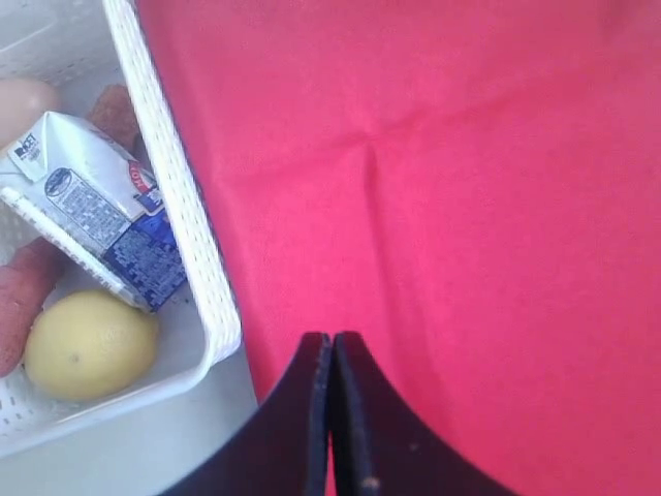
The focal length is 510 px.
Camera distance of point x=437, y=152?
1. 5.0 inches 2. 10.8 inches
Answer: 2. 10.8 inches
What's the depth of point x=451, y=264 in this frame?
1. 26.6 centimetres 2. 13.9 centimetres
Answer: 1. 26.6 centimetres
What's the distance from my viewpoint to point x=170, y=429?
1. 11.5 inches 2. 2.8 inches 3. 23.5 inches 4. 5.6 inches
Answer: 1. 11.5 inches
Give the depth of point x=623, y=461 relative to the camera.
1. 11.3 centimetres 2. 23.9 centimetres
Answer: 2. 23.9 centimetres
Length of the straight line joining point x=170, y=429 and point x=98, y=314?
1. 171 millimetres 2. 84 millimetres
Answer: 2. 84 millimetres
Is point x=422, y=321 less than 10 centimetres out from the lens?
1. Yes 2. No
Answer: 2. No
